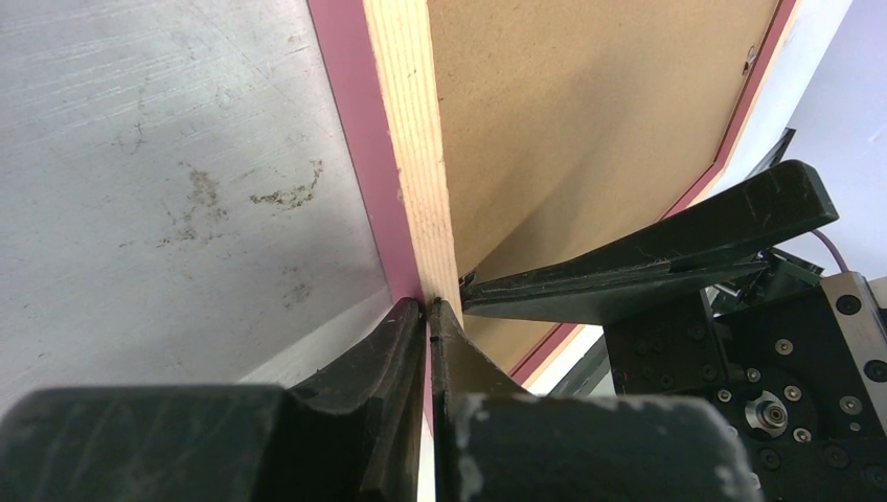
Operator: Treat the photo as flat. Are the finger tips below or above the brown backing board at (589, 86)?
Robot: below
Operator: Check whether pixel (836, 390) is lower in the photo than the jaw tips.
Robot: yes
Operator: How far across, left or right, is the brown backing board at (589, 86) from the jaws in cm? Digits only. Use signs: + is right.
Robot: 6.3
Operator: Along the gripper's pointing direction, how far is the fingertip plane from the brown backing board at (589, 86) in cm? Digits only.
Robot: 8.3
